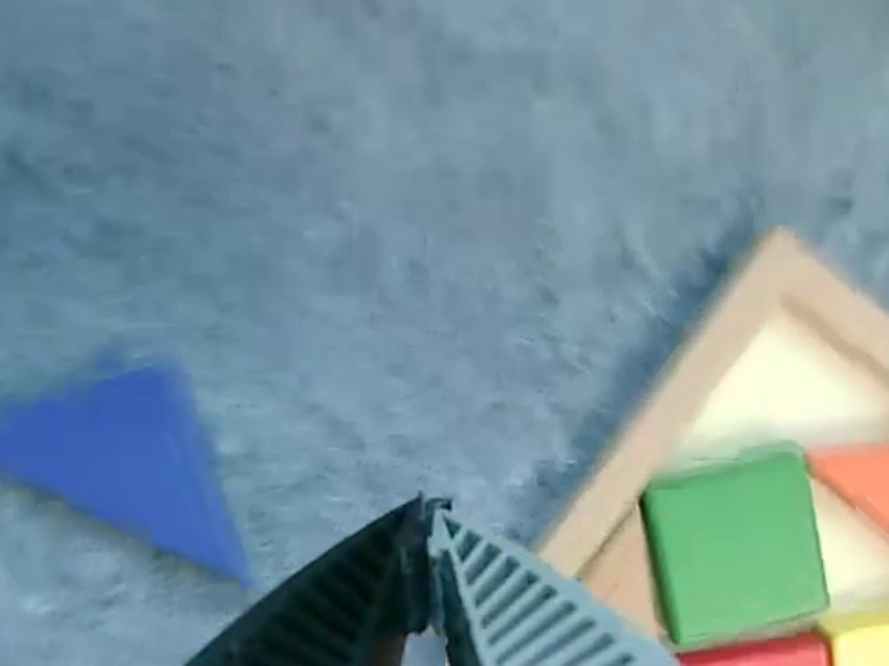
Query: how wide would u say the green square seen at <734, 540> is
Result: approx. 1.4 inches
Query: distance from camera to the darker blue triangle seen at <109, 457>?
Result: approx. 6.6 inches
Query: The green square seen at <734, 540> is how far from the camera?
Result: approx. 6.9 inches
